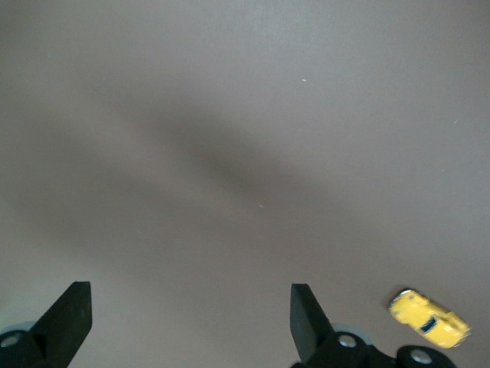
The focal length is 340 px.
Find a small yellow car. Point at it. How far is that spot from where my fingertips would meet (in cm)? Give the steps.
Where the fingertips would meet: at (192, 290), depth ≈ 16.4 cm
Small yellow car: at (429, 318), depth ≈ 44.9 cm
Ahead = object depth − fingertip depth = 44.9 − 16.4 = 28.5 cm
Right of the fingertips ≈ 30.0 cm
Down from the fingertips ≈ 14.7 cm
Distance = √(ahead² + right² + down²) = √(28.5² + 30.0² + 14.7²) = 43.9 cm
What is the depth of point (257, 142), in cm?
44.1
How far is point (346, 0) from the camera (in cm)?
38.4
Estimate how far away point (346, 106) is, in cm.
41.7
